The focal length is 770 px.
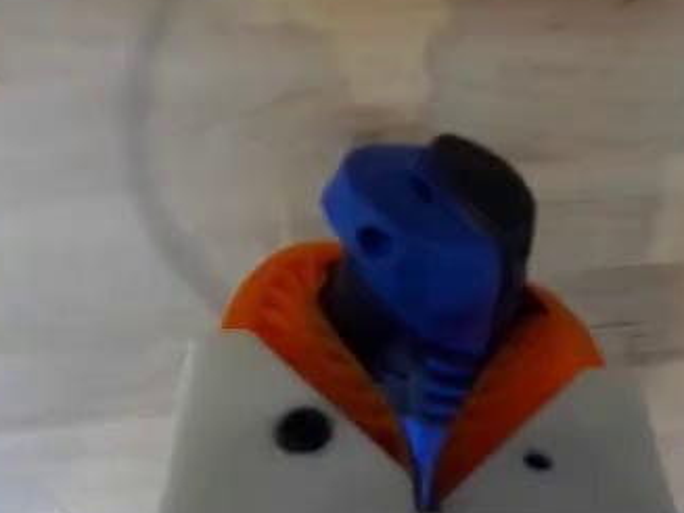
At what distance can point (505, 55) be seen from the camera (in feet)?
0.893

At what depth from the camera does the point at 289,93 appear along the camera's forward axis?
0.279 metres

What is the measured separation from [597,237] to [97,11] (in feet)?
0.665

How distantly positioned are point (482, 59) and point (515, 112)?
0.077 feet

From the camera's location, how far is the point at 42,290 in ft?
1.010

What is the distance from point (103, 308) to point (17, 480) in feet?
0.290

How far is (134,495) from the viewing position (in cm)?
33.9

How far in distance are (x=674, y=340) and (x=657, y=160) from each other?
0.080 meters

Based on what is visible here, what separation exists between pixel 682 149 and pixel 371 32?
0.420ft

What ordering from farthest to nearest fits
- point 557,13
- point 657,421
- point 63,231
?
point 657,421
point 63,231
point 557,13

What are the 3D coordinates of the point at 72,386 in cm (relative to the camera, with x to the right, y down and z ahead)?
(-10.8, 5.2, 32.2)

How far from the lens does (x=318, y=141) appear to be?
28.5 centimetres

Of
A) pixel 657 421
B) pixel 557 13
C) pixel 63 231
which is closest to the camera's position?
pixel 557 13

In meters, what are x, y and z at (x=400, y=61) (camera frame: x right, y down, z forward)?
(0.021, -0.070, 0.274)

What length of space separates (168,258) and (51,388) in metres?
0.075

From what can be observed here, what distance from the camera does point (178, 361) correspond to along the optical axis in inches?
12.51

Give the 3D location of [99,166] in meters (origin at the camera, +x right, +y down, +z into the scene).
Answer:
(-0.088, -0.033, 0.290)

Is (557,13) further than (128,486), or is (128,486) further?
(128,486)

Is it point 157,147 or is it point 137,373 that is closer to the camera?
point 157,147

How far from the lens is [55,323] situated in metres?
0.313

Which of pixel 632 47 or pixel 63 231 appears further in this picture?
pixel 63 231

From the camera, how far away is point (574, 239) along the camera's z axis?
0.298 m

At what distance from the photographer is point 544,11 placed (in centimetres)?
26.6
